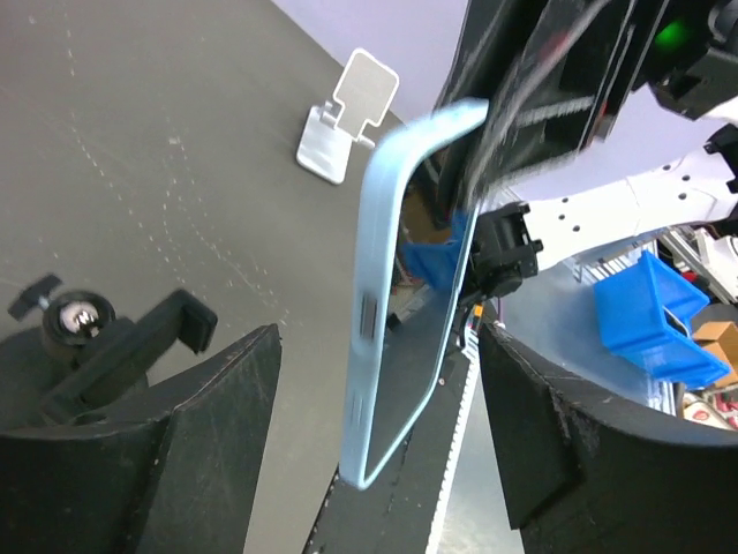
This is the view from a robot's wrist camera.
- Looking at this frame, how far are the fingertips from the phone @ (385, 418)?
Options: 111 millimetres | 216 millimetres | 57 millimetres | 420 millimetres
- 57 millimetres
